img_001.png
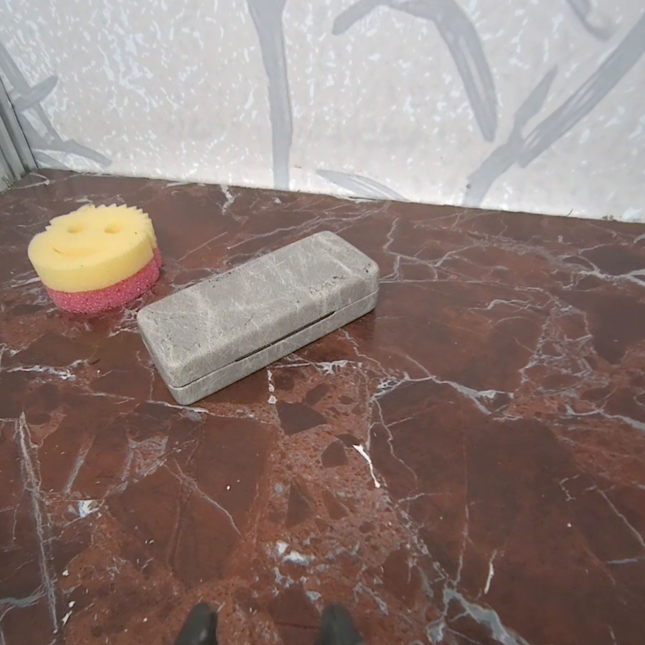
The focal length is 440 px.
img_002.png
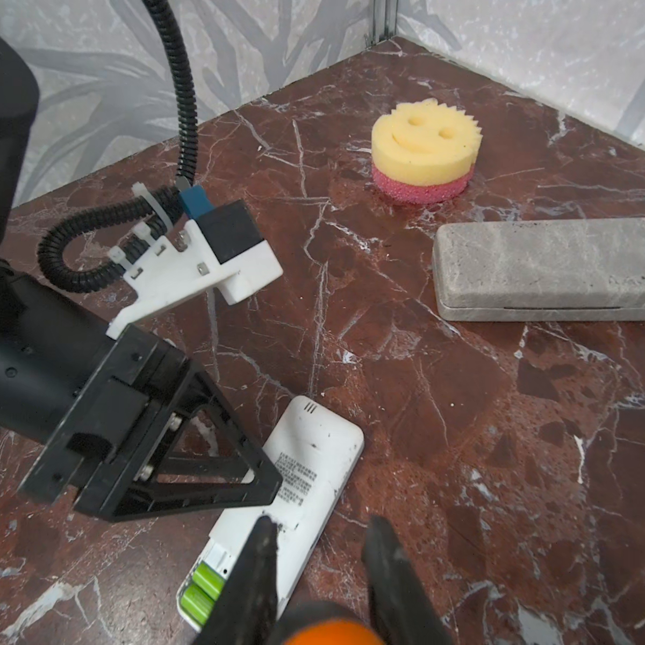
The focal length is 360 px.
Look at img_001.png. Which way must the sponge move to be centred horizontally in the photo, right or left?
right
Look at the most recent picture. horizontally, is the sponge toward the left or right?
right
